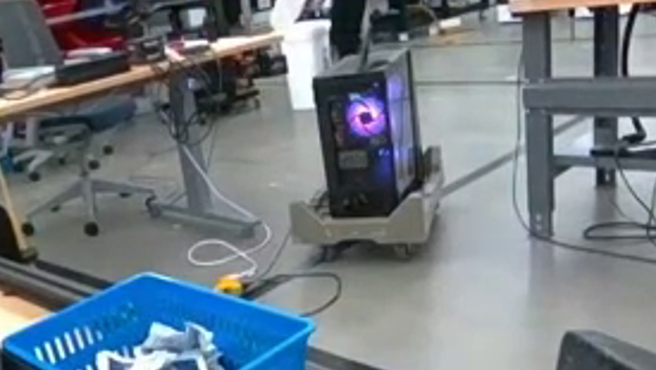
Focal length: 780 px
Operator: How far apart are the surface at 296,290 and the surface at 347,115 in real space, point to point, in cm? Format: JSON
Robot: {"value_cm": 57.8}
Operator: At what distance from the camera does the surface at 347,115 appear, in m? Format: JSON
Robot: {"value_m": 2.491}
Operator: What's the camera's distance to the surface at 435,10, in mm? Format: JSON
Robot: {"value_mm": 4452}
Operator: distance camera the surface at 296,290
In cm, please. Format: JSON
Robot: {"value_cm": 230.9}
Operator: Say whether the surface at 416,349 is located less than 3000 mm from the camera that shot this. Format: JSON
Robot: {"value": true}
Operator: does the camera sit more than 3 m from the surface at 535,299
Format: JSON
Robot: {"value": false}
